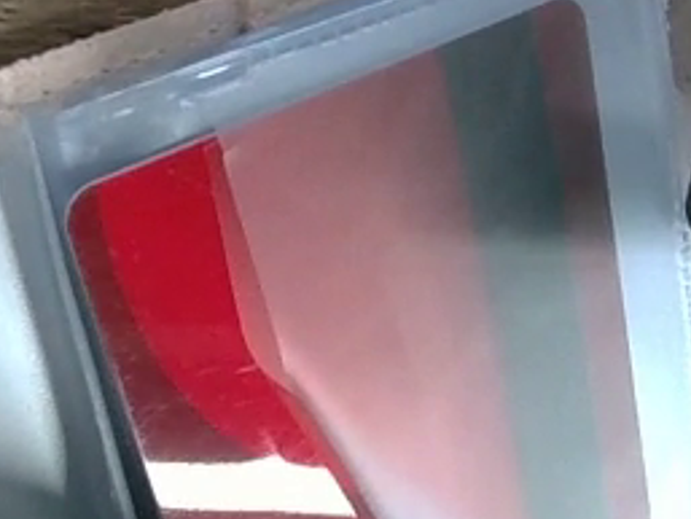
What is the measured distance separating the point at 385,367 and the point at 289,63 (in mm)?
30

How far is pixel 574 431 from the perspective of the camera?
12.2 centimetres

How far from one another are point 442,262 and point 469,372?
1.3cm

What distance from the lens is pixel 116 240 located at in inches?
3.27

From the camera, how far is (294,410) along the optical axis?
0.096 m

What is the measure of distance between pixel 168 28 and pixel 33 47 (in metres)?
0.014

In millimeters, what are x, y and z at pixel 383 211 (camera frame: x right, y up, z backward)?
(3, 4, -98)

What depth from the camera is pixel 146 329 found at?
0.086 meters

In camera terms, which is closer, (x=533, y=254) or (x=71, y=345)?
(x=71, y=345)

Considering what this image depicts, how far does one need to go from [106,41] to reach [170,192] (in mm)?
15

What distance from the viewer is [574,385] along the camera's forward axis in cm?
12.0

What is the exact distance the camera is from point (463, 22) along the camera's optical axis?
10.2 centimetres

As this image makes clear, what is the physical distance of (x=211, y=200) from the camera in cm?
8.7

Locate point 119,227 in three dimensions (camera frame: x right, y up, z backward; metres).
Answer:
(-0.018, 0.003, -0.083)

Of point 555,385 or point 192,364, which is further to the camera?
point 555,385

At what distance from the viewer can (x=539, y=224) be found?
0.112 m

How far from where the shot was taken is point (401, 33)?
0.320 ft

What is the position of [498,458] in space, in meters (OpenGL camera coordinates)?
(0.016, -0.021, -0.115)

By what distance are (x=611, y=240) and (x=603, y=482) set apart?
2.9 cm
